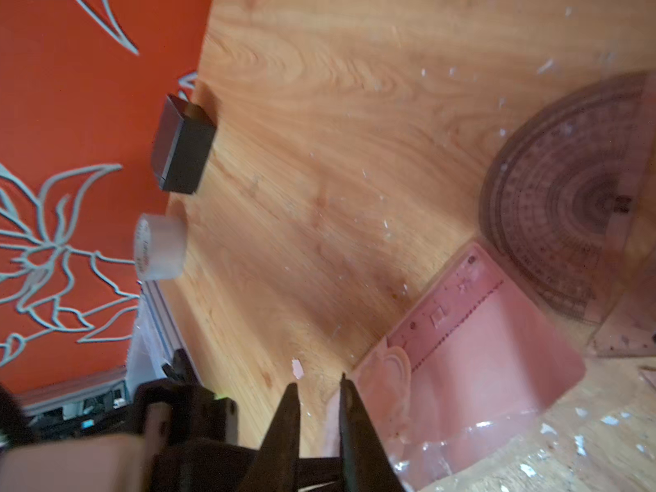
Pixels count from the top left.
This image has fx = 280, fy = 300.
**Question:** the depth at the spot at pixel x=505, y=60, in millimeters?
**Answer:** 147 millimeters

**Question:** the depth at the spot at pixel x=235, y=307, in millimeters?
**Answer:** 320 millimeters

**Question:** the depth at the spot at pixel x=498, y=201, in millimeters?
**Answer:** 149 millimeters

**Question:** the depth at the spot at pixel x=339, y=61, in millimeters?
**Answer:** 223 millimeters

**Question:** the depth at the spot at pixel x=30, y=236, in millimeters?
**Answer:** 401 millimeters

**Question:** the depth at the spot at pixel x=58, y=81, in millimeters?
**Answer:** 343 millimeters

